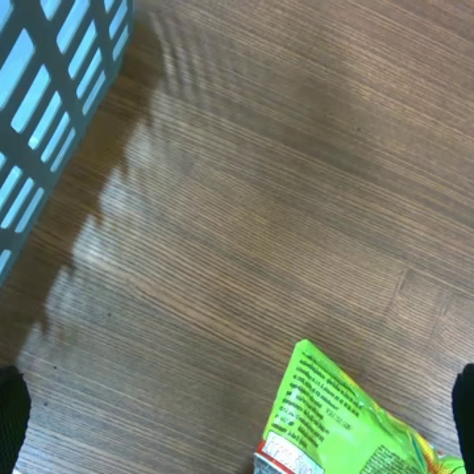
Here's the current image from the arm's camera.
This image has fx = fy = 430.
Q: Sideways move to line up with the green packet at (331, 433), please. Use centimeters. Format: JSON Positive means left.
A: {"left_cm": -5.2}
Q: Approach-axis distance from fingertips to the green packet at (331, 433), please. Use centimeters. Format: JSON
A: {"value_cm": 10.4}
